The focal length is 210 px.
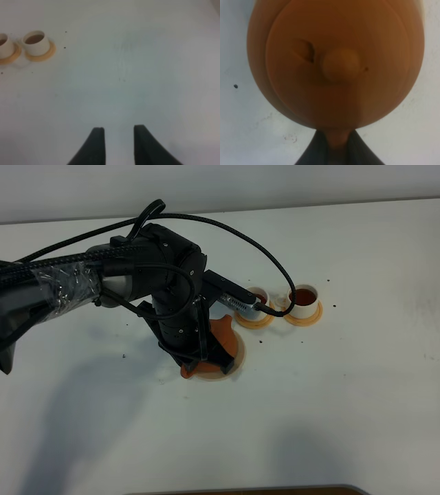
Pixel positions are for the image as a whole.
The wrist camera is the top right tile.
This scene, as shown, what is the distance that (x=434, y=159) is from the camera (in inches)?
8.07

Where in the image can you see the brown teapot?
[337,61]

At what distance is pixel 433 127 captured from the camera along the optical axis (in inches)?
7.18

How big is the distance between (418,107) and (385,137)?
3.9 cm

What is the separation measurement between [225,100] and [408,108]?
0.494 ft

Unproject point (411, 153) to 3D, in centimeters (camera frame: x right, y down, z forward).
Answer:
(7.5, 6.5, 19.8)

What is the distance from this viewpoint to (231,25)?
0.484 ft

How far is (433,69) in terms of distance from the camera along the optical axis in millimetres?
160

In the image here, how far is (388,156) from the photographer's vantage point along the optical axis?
0.20 meters

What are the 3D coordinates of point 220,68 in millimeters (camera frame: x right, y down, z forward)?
(-85, -12, 160)

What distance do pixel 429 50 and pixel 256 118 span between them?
14.8 centimetres

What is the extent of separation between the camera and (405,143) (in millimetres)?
190

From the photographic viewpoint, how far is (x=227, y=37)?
151 millimetres

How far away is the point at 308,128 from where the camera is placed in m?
0.18

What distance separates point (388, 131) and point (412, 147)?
0.099 ft
